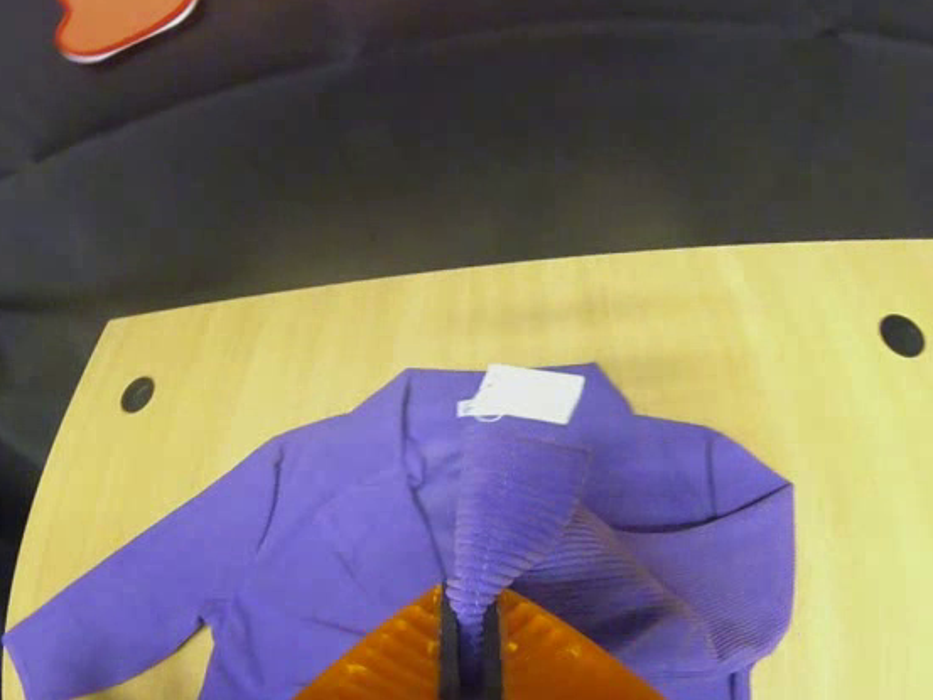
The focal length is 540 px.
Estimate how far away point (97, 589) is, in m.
0.42
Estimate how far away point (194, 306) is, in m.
0.66
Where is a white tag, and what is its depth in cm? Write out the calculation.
Pixel: (523, 393)
Endpoints: (475, 391), (580, 398)
Size in the image = √((580 − 475)² + (398 − 391)²) = 105 px
Actual size ≈ 9.2 cm
Distance = focal length × actual size ÷ size in the image = 540 × 9.2 ÷ 105 = 47.3 cm
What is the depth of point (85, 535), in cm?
47.2
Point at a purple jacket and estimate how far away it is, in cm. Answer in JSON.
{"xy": [345, 537], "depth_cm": 40.9}
